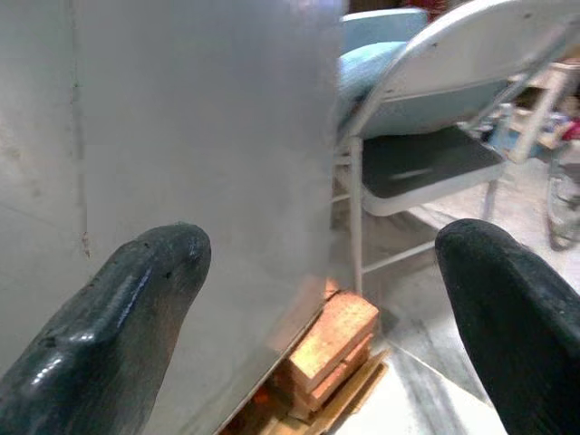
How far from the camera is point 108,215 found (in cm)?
24.9

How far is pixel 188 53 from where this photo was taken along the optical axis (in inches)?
9.84

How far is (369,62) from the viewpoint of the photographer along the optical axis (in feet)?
1.811

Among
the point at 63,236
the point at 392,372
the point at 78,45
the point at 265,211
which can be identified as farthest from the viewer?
the point at 392,372

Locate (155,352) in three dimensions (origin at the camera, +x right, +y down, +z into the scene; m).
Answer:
(-0.028, 0.029, 0.075)

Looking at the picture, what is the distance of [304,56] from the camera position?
0.360m

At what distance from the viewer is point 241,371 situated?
519mm

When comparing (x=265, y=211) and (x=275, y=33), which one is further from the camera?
(x=265, y=211)

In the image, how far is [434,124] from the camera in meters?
0.834

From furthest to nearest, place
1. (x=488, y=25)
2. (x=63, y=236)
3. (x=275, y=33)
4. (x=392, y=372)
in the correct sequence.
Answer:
(x=392, y=372), (x=488, y=25), (x=275, y=33), (x=63, y=236)

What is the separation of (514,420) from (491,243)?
3.5 centimetres

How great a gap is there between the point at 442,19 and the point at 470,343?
51.0 cm

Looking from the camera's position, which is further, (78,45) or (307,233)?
(307,233)

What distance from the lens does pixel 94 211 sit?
240 millimetres

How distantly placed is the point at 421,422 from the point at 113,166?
77.9 cm

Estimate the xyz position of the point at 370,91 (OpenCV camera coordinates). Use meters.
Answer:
(0.123, -0.190, 0.569)

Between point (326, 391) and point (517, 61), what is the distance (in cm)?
68.5

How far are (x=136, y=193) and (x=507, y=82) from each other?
2.543 ft

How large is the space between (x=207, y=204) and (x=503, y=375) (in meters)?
0.283

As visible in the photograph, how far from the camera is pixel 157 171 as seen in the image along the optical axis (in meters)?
0.267

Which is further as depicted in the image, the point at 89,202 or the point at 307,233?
the point at 307,233

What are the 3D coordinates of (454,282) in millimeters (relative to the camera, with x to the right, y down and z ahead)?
(42, 18, 94)

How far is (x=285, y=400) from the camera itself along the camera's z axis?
755 mm
